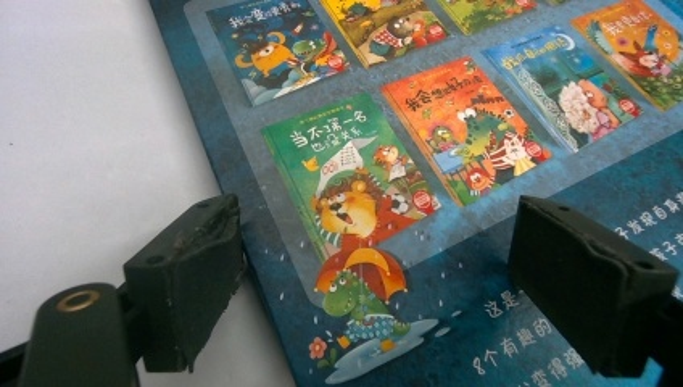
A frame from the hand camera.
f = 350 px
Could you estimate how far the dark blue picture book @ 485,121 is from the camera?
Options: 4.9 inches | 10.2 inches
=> 4.9 inches
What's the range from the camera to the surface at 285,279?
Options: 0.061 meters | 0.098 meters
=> 0.098 meters
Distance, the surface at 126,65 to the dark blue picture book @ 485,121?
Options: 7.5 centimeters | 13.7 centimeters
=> 13.7 centimeters
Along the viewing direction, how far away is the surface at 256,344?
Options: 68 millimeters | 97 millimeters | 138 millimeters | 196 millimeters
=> 97 millimeters
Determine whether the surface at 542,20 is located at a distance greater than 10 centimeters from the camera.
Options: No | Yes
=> Yes
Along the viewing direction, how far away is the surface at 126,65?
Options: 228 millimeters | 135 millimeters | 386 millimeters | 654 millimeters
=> 135 millimeters
